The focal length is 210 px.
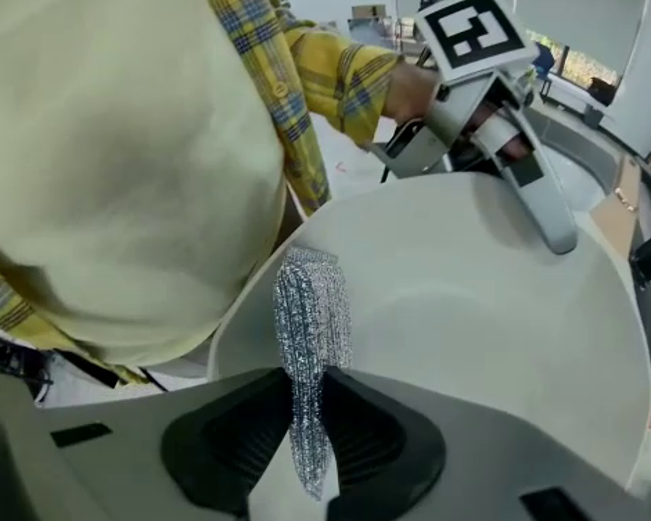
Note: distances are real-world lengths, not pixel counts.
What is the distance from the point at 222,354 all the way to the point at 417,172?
0.685 feet

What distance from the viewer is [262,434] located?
0.240 feet

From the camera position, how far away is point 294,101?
146 millimetres

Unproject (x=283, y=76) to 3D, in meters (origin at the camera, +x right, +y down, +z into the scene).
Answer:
(-0.030, -0.142, 0.129)

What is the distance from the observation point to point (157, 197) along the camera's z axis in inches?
3.98

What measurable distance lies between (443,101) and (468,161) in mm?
56

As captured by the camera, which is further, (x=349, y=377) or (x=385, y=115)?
(x=385, y=115)

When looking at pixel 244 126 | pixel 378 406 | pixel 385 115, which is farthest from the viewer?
pixel 385 115

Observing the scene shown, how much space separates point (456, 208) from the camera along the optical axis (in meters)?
0.149

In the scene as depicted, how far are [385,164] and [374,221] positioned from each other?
0.071 metres

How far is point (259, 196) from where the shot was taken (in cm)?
16.0

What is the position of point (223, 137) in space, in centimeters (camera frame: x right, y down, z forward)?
(-6.5, -8.1, 11.6)

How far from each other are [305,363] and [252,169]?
136mm

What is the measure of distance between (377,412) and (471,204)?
0.159m

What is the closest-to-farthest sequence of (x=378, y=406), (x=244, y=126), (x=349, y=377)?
(x=378, y=406) → (x=349, y=377) → (x=244, y=126)

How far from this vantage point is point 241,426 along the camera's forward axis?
6.2cm

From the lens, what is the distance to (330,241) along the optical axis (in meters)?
0.150

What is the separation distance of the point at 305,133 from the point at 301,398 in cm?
19.8

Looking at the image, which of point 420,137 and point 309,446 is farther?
point 420,137

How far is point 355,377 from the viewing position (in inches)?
3.57

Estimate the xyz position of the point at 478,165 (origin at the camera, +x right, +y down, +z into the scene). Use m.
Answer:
(0.126, -0.077, 0.144)

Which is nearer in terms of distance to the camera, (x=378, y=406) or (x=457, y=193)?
(x=378, y=406)

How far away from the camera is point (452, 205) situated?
14.8cm
